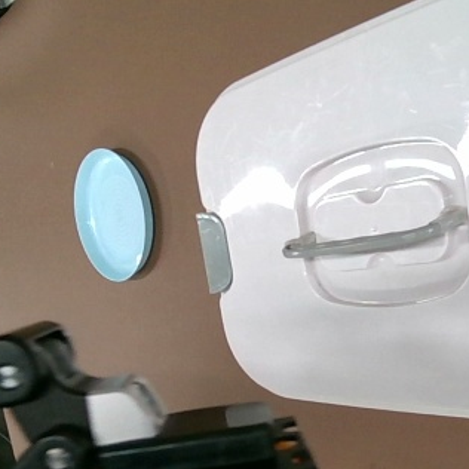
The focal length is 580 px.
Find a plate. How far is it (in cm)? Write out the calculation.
Location: (110, 195)
Opposite edges: (114, 152), (114, 281)
Size in the image = 281 − 152 = 129 px
Real size ≈ 18.4 cm
Depth = focal length × real size ÷ size in the image = 580 × 18.4 ÷ 129 = 82.7 cm
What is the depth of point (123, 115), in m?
0.770
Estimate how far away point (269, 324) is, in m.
0.435
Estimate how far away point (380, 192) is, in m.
0.352
